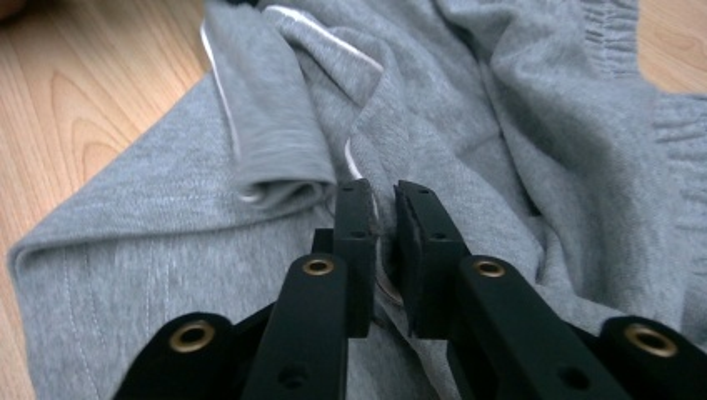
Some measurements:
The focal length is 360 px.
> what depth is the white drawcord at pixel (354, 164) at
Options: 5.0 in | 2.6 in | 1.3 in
5.0 in
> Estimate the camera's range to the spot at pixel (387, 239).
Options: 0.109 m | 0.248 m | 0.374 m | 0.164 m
0.109 m
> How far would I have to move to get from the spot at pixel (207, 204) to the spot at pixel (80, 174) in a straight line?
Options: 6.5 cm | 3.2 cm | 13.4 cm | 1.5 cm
6.5 cm
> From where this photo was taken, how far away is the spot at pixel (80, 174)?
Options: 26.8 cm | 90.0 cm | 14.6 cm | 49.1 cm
14.6 cm
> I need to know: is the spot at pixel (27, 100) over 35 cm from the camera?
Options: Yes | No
No
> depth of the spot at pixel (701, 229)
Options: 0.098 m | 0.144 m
0.144 m
